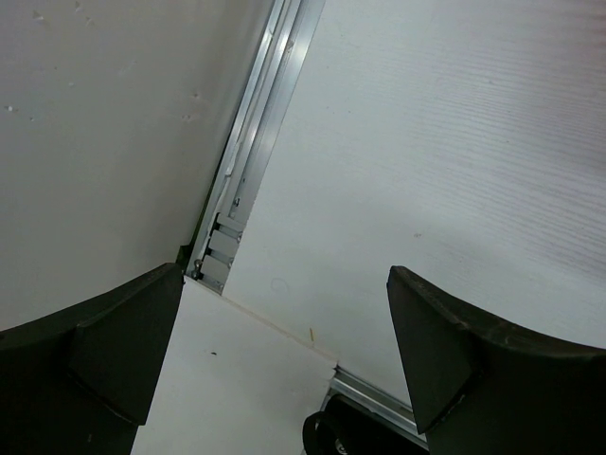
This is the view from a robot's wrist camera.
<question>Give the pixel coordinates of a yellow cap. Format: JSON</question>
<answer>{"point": null}</answer>
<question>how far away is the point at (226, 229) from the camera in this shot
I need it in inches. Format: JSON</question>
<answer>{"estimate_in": 15.9}</answer>
